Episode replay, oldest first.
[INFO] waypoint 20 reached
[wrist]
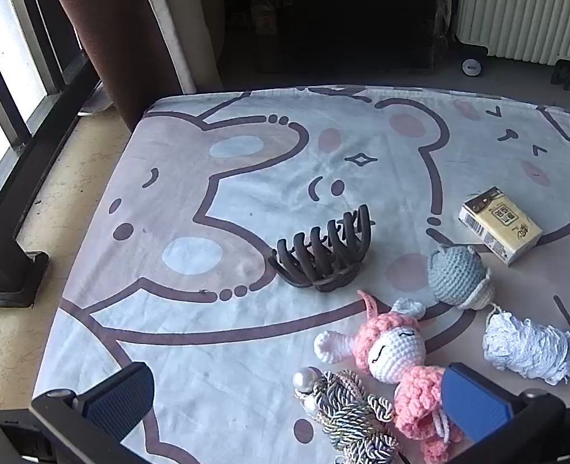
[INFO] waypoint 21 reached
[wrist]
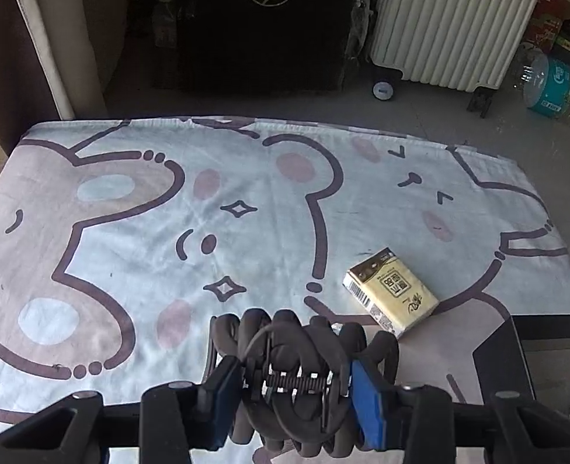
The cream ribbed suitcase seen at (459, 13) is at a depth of 826 mm.
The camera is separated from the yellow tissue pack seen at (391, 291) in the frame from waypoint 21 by 379 mm.
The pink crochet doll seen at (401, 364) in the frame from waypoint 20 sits 298 mm from the camera.
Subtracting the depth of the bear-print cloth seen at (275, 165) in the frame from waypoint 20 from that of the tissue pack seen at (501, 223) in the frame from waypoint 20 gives -115 mm.
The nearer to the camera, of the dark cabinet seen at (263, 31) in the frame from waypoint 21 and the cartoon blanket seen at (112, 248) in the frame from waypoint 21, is the cartoon blanket.
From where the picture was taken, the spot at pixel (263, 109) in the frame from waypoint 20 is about 579 mm away.
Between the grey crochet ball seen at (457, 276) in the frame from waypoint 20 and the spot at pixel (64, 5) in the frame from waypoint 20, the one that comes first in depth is the grey crochet ball seen at (457, 276) in the frame from waypoint 20.
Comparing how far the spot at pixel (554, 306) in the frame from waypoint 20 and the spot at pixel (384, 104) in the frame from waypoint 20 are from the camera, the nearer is the spot at pixel (554, 306) in the frame from waypoint 20.
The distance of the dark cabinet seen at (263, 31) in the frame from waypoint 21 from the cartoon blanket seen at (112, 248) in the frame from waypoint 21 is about 578 mm.
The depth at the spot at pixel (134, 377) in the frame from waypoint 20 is 117 mm.
